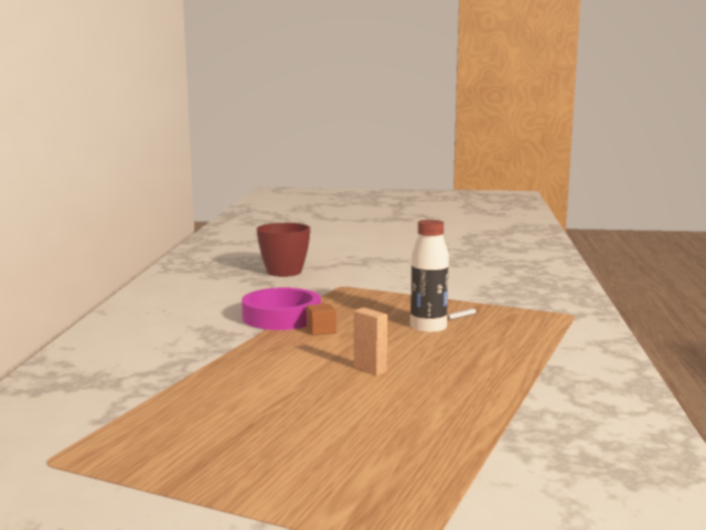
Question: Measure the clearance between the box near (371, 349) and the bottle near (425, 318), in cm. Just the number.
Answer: 12.3

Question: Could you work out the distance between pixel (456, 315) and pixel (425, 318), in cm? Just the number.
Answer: 5.9

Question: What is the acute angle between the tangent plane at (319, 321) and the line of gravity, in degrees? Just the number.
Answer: 0

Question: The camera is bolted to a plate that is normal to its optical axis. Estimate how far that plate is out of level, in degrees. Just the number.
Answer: 75

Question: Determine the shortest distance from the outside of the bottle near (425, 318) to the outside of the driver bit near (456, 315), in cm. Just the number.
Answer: 1.0

